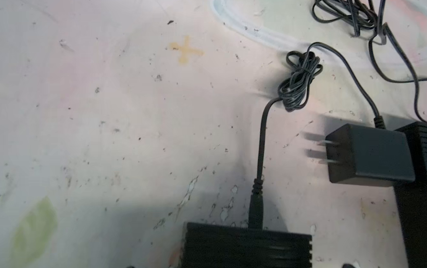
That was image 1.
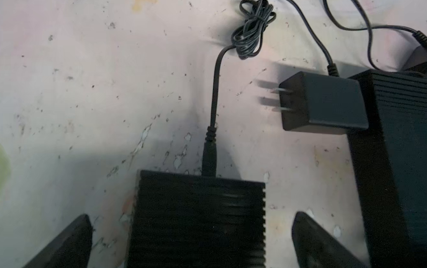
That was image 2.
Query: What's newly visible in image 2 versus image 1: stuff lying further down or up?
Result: down
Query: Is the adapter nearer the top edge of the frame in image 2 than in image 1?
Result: yes
